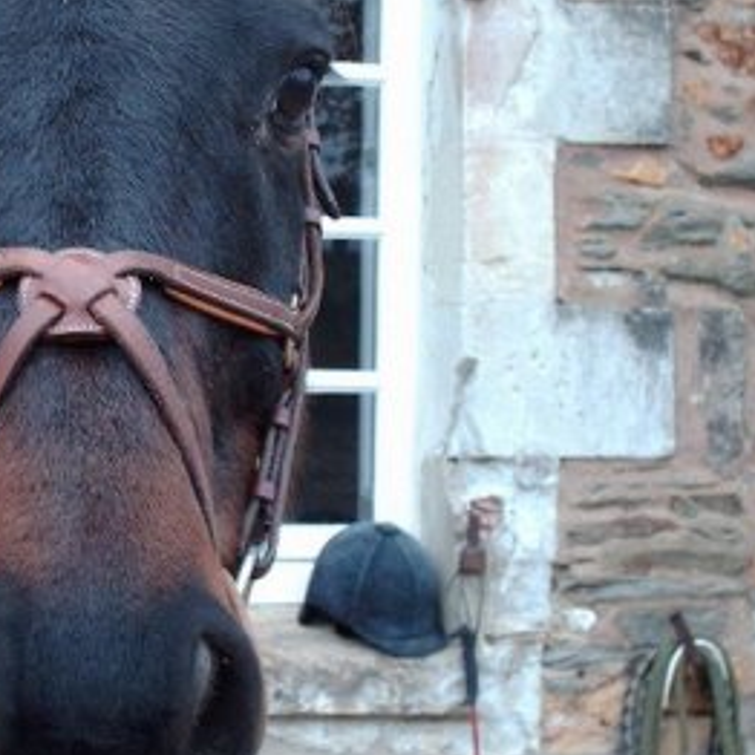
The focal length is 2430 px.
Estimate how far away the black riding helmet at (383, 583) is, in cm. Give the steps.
Opposite edges: (300, 608), (446, 608)
True size ~ 30.5 cm
Size in pixels = 446 - 300 = 146 px
Depth = focal length * true size / size in pixels = 2430 * 30.5 / 146 = 507.6 cm
